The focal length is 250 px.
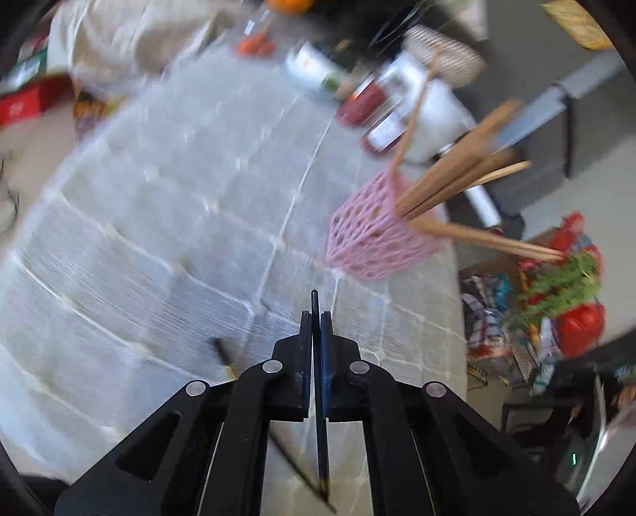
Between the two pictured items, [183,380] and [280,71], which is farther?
[280,71]

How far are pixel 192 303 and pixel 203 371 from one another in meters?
0.053

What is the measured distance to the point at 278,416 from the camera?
64mm

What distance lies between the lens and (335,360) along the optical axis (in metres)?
0.083

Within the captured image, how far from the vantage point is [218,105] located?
26.3 centimetres

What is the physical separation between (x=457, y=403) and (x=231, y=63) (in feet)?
1.675

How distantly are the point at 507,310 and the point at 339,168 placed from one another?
0.505m

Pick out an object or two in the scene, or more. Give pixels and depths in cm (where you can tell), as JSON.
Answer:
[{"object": "thin black chopstick", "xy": [320, 397]}, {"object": "desk", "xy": [158, 222], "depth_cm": 17.8}, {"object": "pink lattice basket", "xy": [369, 234], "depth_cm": 20.9}]

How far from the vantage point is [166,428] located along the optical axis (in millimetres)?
46

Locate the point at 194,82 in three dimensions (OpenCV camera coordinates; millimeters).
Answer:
(-179, -258, 254)

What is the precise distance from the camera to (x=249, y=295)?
0.203m

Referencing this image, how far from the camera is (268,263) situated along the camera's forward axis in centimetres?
22.5

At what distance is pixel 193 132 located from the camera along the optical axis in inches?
9.02

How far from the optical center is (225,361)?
169mm

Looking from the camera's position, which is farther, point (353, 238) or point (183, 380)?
point (353, 238)

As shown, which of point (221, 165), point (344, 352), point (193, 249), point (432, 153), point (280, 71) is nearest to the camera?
point (344, 352)

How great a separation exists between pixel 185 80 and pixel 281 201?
251 millimetres

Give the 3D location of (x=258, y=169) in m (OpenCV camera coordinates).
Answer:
(-0.068, -0.103, 0.262)
